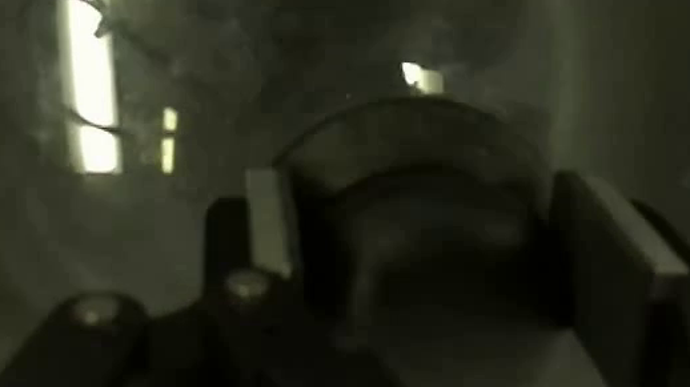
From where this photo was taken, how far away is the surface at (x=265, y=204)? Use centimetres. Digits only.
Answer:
15.0
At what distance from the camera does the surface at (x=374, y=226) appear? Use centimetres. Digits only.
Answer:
15.0
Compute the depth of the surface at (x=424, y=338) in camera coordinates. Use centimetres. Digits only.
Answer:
15.4
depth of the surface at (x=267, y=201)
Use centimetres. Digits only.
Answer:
15.1
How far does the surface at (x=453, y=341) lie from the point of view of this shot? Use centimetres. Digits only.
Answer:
15.6
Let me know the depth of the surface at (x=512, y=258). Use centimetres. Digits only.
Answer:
15.6
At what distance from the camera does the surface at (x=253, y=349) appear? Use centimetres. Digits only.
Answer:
11.2
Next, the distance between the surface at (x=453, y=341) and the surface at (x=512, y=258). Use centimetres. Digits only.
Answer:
1.6
